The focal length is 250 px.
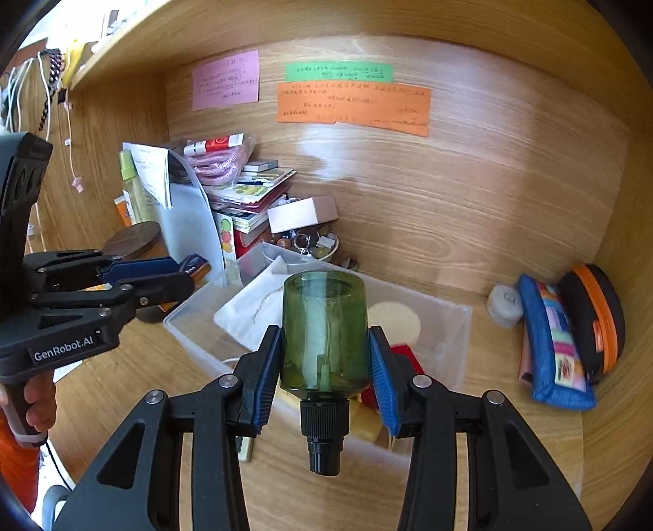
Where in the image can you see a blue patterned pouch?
(550, 347)

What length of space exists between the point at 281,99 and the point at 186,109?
0.676 ft

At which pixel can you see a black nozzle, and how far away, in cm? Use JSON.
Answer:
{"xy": [324, 423], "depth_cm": 8.8}

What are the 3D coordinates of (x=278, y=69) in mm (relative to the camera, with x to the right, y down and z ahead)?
(-61, -279, 262)

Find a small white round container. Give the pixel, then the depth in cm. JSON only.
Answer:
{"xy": [504, 304], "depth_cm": 28.7}

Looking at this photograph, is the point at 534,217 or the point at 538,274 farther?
the point at 538,274

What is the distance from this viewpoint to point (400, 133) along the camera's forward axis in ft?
0.883

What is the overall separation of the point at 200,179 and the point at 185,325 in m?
0.195

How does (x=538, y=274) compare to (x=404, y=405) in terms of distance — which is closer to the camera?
(x=404, y=405)

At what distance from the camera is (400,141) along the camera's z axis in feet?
0.902

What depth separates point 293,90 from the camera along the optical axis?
27.9cm

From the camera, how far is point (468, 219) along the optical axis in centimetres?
29.4

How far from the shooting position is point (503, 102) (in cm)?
18.7

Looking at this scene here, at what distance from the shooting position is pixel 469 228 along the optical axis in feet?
0.983

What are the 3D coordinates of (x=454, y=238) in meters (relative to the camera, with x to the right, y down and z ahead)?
(0.185, -0.046, 0.317)

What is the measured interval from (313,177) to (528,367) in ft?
1.276

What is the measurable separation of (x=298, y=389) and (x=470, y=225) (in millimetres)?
313

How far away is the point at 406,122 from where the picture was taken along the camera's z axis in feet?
0.844

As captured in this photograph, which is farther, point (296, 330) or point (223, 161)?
point (223, 161)

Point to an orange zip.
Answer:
(596, 314)

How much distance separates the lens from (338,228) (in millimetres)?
379
